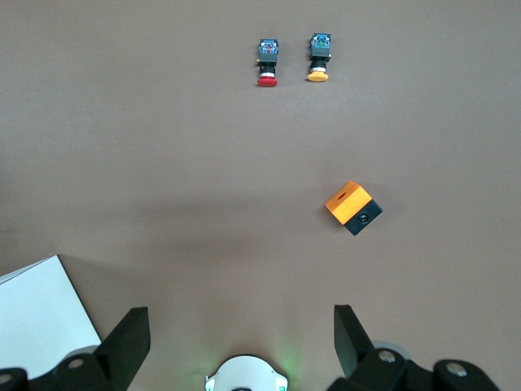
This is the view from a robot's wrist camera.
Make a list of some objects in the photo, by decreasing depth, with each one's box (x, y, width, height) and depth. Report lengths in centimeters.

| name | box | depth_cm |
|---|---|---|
| white box | [0, 256, 101, 123] | 58.3 |
| orange and black block | [325, 182, 57, 53] | 57.5 |
| toy figurine | [308, 33, 23, 49] | 57.1 |
| toy figurine | [257, 39, 21, 48] | 57.0 |

